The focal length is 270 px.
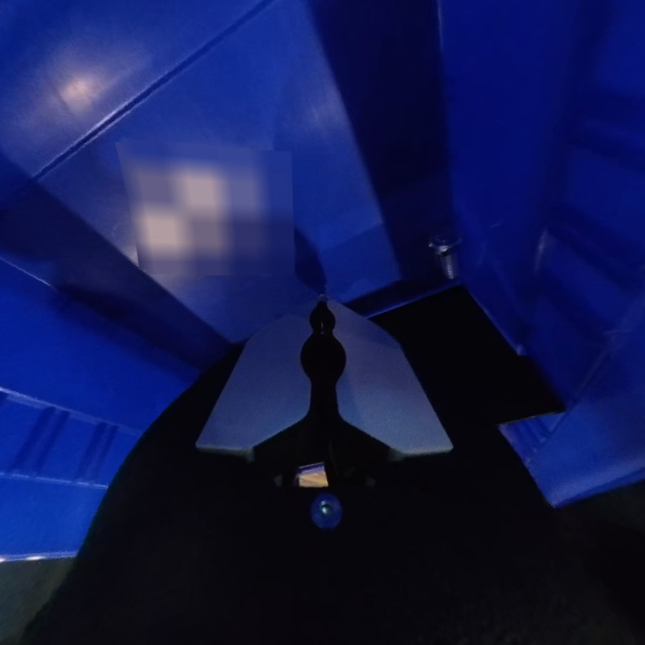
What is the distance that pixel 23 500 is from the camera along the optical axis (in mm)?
104

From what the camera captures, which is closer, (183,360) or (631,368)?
(631,368)

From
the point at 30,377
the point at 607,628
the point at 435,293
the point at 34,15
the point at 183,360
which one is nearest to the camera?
the point at 607,628

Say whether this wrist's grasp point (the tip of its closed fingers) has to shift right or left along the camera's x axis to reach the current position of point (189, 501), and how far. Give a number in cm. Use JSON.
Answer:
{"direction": "left", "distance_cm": 2.7}

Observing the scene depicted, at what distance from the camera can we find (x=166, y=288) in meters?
0.139

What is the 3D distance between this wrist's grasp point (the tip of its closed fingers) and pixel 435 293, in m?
0.068

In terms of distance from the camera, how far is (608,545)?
237mm

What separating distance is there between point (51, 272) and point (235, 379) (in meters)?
0.116

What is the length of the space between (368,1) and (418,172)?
0.051 metres

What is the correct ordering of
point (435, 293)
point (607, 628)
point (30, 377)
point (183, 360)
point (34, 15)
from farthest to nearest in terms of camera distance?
point (183, 360) > point (435, 293) > point (30, 377) > point (34, 15) > point (607, 628)

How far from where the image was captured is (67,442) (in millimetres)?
122

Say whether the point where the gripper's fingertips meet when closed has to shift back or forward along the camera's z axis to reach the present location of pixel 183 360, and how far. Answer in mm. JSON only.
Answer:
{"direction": "forward", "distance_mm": 42}

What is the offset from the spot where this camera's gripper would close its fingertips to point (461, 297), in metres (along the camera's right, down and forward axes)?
(0.077, -0.005, 0.007)

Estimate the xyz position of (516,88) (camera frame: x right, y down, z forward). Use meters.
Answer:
(0.046, -0.056, 0.064)

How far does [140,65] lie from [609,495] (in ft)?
1.346

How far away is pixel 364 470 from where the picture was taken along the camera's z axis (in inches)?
2.89

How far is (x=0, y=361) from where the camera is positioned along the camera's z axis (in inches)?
4.32

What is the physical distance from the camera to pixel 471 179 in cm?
9.8

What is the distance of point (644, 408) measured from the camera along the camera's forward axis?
73 millimetres

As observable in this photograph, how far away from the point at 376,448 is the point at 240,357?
0.051 metres

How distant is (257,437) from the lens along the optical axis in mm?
66

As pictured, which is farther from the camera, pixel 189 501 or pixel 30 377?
pixel 30 377

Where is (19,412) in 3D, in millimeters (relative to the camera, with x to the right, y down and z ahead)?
(-124, 37, 111)

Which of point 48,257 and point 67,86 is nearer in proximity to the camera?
point 67,86

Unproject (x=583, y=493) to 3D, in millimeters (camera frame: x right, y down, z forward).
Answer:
(130, 85, 135)

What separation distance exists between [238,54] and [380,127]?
0.048 metres

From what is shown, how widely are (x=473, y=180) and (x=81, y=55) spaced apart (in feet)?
0.411
